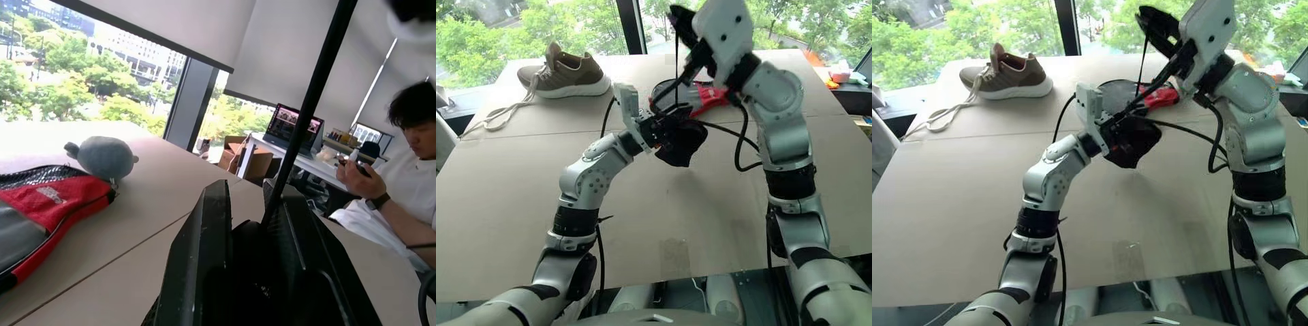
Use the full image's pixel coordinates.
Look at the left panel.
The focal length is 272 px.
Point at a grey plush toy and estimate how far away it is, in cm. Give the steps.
Location: (102, 157)
Opposite edges: (85, 139), (126, 175)
Size in pixels = sqrt((126 - 85)^2 + (175 - 139)^2) = 55 px
Physical size: about 7.8 cm
Depth = focal length * physical size / size in pixels = 272 * 7.8 / 55 = 38.6 cm
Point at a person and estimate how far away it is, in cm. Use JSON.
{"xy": [409, 163], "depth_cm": 94.8}
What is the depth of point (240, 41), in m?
1.255
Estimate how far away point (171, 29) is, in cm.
86.0
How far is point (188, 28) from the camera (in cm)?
92.0
